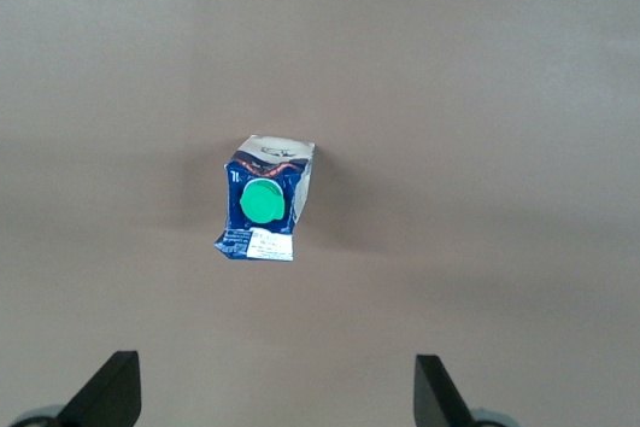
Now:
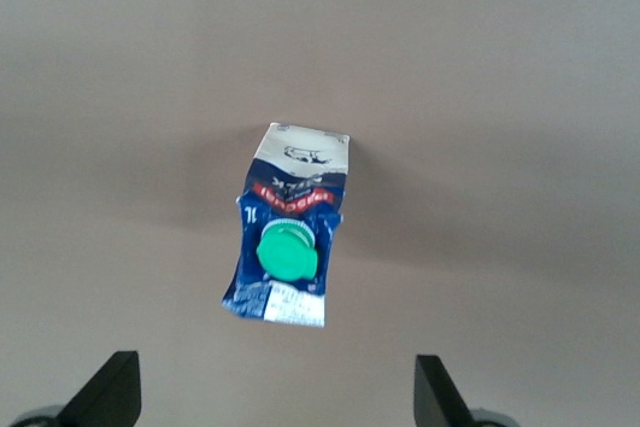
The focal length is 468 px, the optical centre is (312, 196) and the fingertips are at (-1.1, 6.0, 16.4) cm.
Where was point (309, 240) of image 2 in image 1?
[278, 191]
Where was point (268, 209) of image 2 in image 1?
[247, 172]
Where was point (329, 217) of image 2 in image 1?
[292, 176]
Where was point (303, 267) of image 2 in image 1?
[274, 210]
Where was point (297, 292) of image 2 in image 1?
[271, 234]
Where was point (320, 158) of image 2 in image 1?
[289, 153]
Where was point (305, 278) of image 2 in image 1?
[276, 219]
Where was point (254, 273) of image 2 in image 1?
[239, 221]
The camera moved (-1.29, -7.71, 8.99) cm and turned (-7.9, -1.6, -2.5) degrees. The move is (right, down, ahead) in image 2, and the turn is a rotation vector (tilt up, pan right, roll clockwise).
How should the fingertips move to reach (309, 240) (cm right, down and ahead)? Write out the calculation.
Same point in image 1: (278, 191)
Lens distortion: small
With the camera's turn undone = (278, 191) rotated by (7.9, 1.6, 2.5) degrees = (292, 125)
Parallax in y = 125 - 240 = -115 px
Pixels from centre = 125 - 196 = -71 px
Depth = (focal length * move down - pixels from centre * move ahead) / parallax = (468 * (-7.71) - (-71) * 8.99) / (-115) = (-3608.28 - (-638.29)) / (-115) = -2969.99 / (-115) = 25.8 cm
Right of the camera = (x - centre x) * depth / focal length = (309 - 312) * 25.8 / 468 = -0.2 cm
Down from the camera = (y - centre y) * depth / focal length = (240 - 196) * 25.8 / 468 = 2.4 cm
Offset = (right, down, depth) - fingertips = (-0.2, 2.4, 25.8) - (-1.1, 6.0, 16.4) = (0.9, -3.6, 9.4) cm
Is that point where the fingertips would close? no
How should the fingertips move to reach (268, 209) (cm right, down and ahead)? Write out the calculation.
Same point in image 1: (247, 172)
Lens distortion: small
With the camera's turn undone = (247, 172) rotated by (7.9, 1.6, 2.5) degrees = (262, 104)
Parallax in y = 104 - 209 = -105 px
Pixels from centre = 104 - 196 = -92 px
Depth = (focal length * move down - pixels from centre * move ahead) / parallax = (468 * (-7.71) - (-92) * 8.99) / (-105) = (-3608.28 - (-827.08)) / (-105) = -2781.2 / (-105) = 26.5 cm
Right of the camera = (x - centre x) * depth / focal length = (268 - 312) * 26.5 / 468 = -2.5 cm
Down from the camera = (y - centre y) * depth / focal length = (209 - 196) * 26.5 / 468 = 0.7 cm
Offset = (right, down, depth) - fingertips = (-2.5, 0.7, 26.5) - (-1.1, 6.0, 16.4) = (-1.4, -5.3, 10.1) cm
Is that point where the fingertips would close? no
